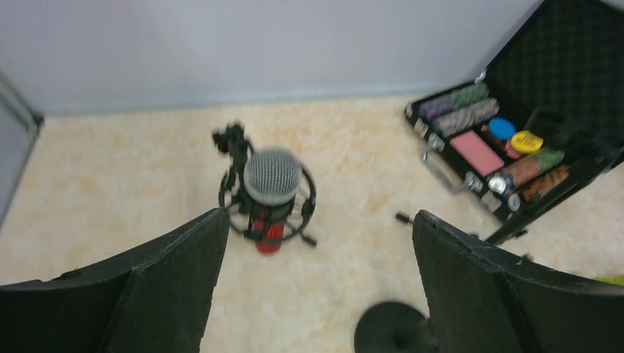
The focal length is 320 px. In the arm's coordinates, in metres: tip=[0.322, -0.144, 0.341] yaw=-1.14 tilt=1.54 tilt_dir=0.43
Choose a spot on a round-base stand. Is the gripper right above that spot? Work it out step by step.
Round-base stand: at (388, 330)
Spot straight below the gripper: (295, 347)
Error right in the picture ≈ 0.118 m
Error up in the picture ≈ 0.019 m
Picture right, in the arm's axes = (cos(yaw), sin(yaw)) = (cos(-1.14), sin(-1.14)) = (0.418, -0.909)
Picture up, in the arm's axes = (-sin(yaw), cos(yaw)) = (0.909, 0.418)
Move = error right × picture right + error up × picture up = 0.118 × (0.418, -0.909) + 0.019 × (0.909, 0.418) = (0.067, -0.099) m
New position = tip + move = (0.322, -0.144) + (0.067, -0.099) = (0.389, -0.243) m
Distance to move = √(0.067² + (-0.099)²) = 0.120 m
Lined up (within 0.02 m)? 0.120 ≥ 0.02, so no
